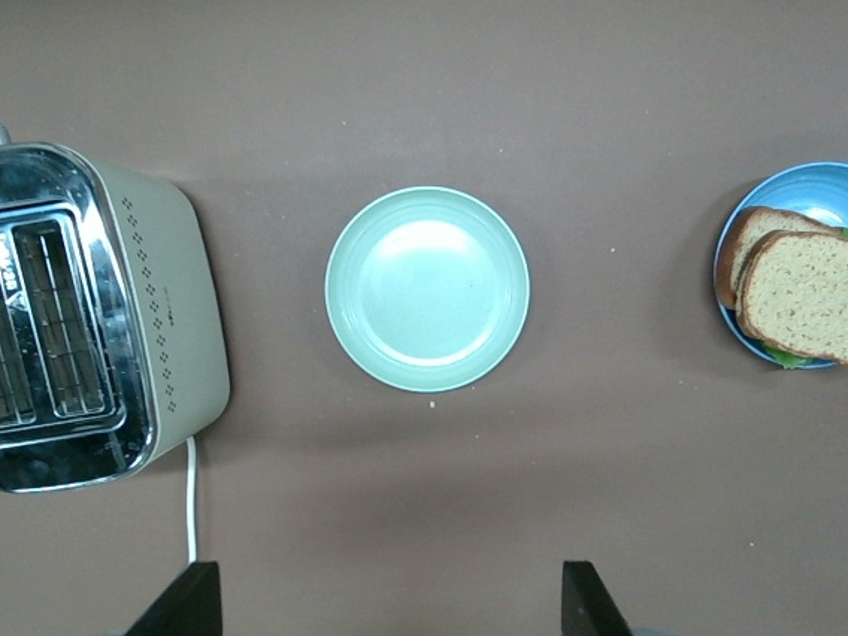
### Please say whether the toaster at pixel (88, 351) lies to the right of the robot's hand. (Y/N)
N

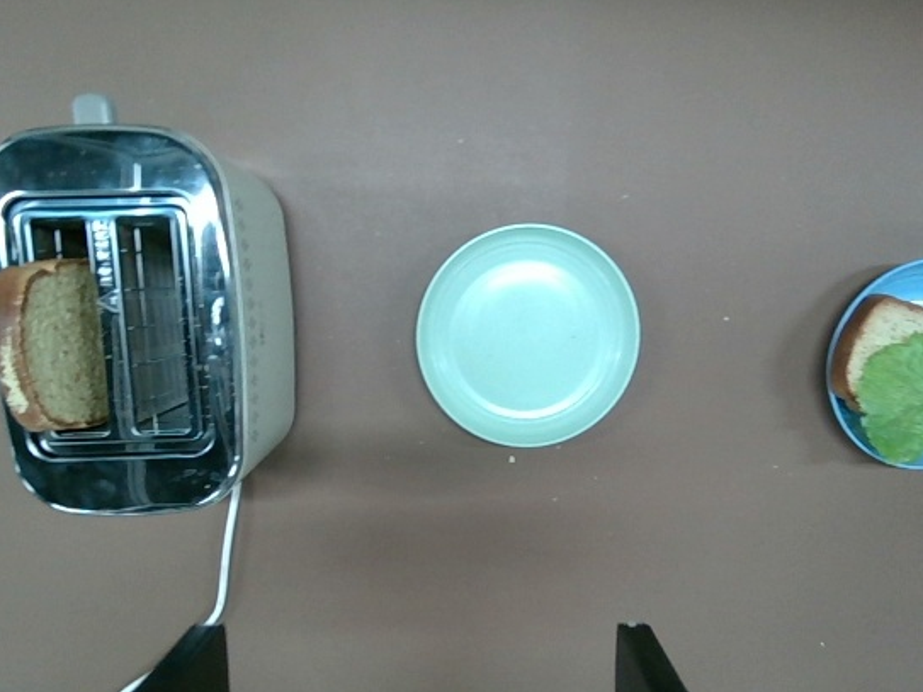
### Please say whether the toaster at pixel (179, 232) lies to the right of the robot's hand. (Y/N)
N

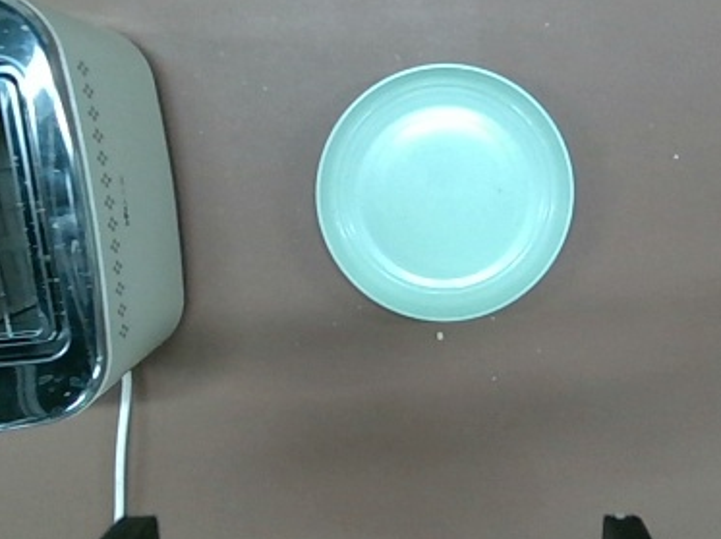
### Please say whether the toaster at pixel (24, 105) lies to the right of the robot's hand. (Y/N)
N

